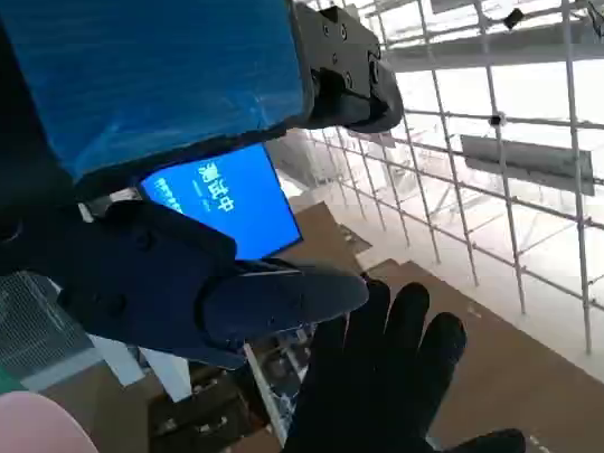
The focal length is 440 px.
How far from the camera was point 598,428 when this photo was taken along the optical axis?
209.4 centimetres

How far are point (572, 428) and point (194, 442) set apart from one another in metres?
2.069

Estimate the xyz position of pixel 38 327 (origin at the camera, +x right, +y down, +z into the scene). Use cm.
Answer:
(-77.6, 29.7, 129.3)

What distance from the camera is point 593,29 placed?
2.206 m

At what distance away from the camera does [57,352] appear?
4.288 feet

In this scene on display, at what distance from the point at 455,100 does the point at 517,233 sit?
3.824ft

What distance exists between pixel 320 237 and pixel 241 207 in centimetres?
265.8

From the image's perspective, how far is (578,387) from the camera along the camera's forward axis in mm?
2317

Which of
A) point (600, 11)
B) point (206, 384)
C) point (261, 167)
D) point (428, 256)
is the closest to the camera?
point (261, 167)

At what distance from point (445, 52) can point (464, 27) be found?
1.025ft

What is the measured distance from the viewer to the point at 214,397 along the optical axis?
2.844 m

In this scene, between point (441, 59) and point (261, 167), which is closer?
point (261, 167)

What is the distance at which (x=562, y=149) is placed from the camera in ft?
8.994

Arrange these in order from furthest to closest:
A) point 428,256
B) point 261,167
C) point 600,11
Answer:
point 428,256, point 600,11, point 261,167

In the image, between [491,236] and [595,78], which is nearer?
[595,78]

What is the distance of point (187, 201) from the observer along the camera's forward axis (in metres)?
1.185

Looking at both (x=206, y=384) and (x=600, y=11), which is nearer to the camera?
(x=600, y=11)

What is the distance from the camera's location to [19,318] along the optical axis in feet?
4.185

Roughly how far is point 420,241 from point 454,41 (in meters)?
1.904

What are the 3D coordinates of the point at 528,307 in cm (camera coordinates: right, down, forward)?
(166.8, 59.3, 314.7)

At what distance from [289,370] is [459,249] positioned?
189.2cm

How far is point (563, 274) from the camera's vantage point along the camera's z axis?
3046 mm

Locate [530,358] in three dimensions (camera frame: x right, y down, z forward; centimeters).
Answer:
(138.0, 79.6, 256.2)
